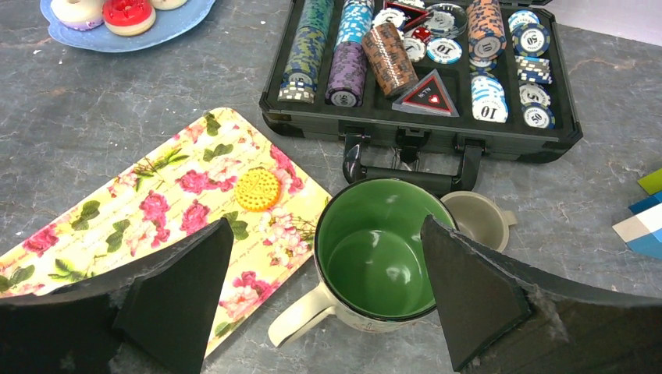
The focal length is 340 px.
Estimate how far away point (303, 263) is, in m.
0.332
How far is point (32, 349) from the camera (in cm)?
5.4
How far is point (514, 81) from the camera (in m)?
0.369
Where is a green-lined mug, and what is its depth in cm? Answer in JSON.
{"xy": [373, 290], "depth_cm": 31.7}
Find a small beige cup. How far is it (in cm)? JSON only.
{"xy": [483, 221], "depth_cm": 31.4}
